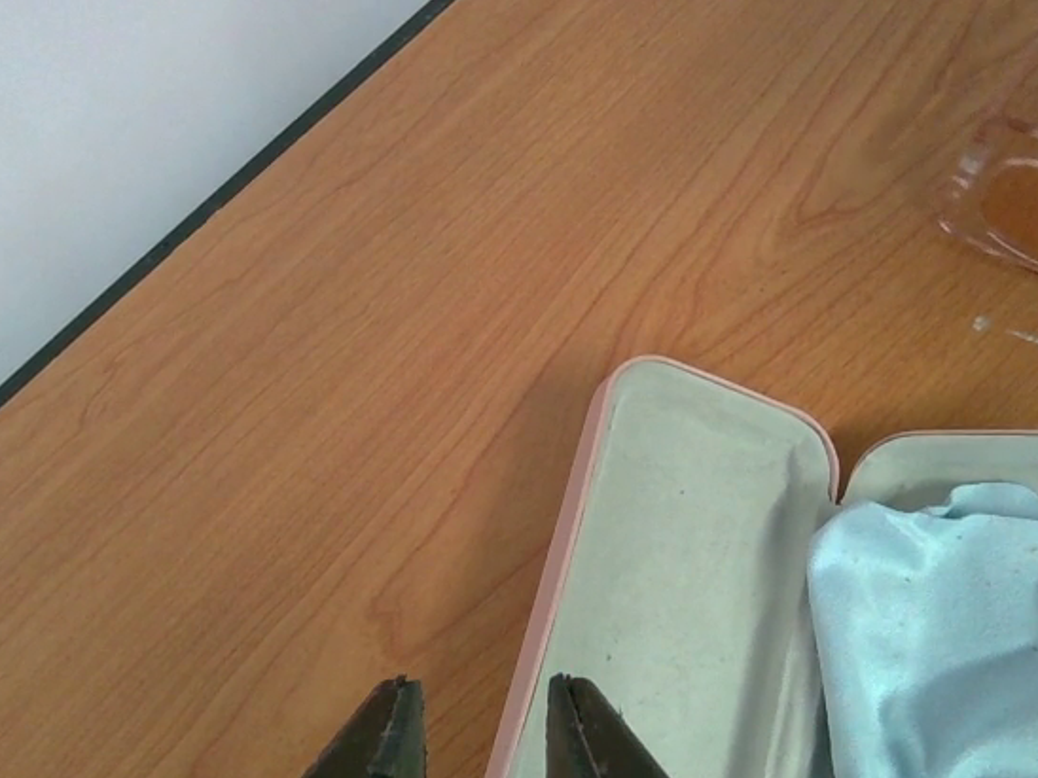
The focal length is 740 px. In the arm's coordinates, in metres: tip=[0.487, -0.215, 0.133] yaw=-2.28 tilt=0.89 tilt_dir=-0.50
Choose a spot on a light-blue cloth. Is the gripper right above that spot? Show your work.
Light-blue cloth: pixel (953, 661)
Where the gripper would land: (598, 763)
Offset right in the picture ≈ 0.086 m
Offset up in the picture ≈ 0.020 m
Picture right, in the arm's axes = (cos(yaw), sin(yaw)) = (cos(-2.28), sin(-2.28)) = (-0.651, -0.759)
Picture up, in the arm's axes = (-sin(yaw), cos(yaw)) = (0.759, -0.651)
Move = offset right · picture right + offset up · picture up = 0.086 · (-0.651, -0.759) + 0.020 · (0.759, -0.651) = (-0.041, -0.078) m
Goal = tip + move = (0.487, -0.215) + (-0.041, -0.078) = (0.446, -0.293) m
Distance to move = √((-0.041)² + (-0.078)²) = 0.088 m
Lined up (within 0.02 m)? 0.088 ≥ 0.02, so no
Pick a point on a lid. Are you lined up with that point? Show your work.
Lid: pixel (688, 566)
Where the gripper would land: (598, 763)
Offset right in the picture ≈ 0.029 m
Offset up in the picture ≈ 0.047 m
Picture right, in the arm's axes = (cos(yaw), sin(yaw)) = (cos(-2.28), sin(-2.28)) = (-0.651, -0.759)
Picture up, in the arm's axes = (-sin(yaw), cos(yaw)) = (0.759, -0.651)
Move = offset right · picture right + offset up · picture up = 0.029 · (-0.651, -0.759) + 0.047 · (0.759, -0.651) = (0.017, -0.053) m
Goal = tip + move = (0.487, -0.215) + (0.017, -0.053) = (0.504, -0.268) m
Distance to move = √(0.017² + (-0.053)²) = 0.056 m
Lined up (within 0.02 m)? 0.056 ≥ 0.02, so no
